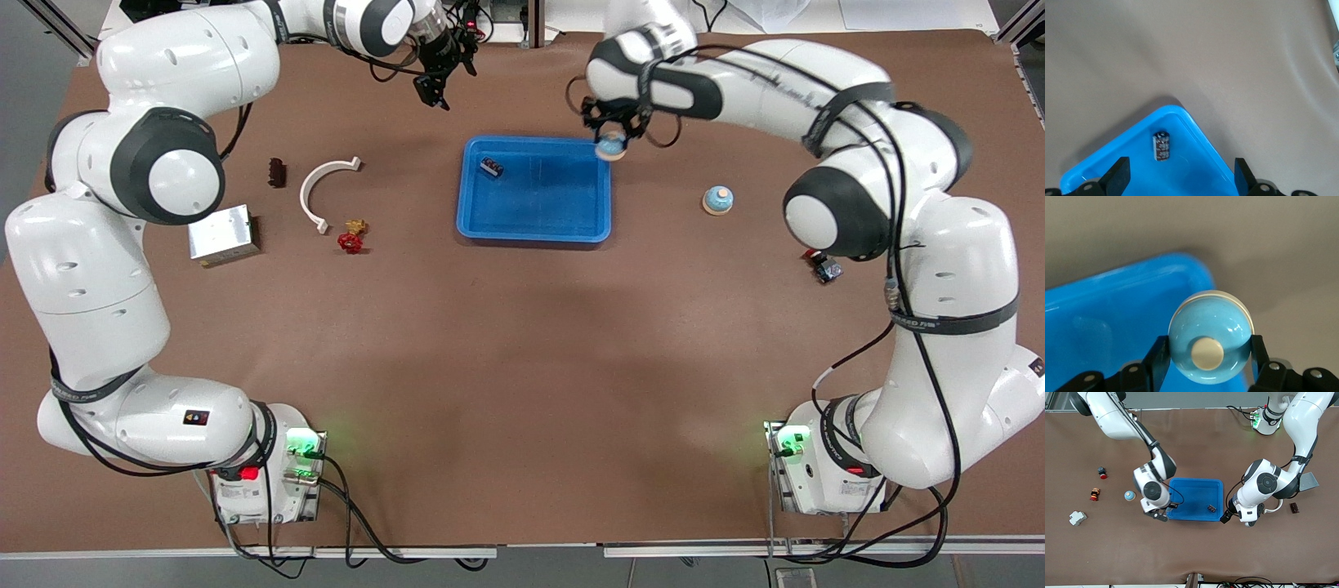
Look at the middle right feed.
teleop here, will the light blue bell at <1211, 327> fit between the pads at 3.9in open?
yes
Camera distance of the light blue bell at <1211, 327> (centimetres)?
about 13.5cm
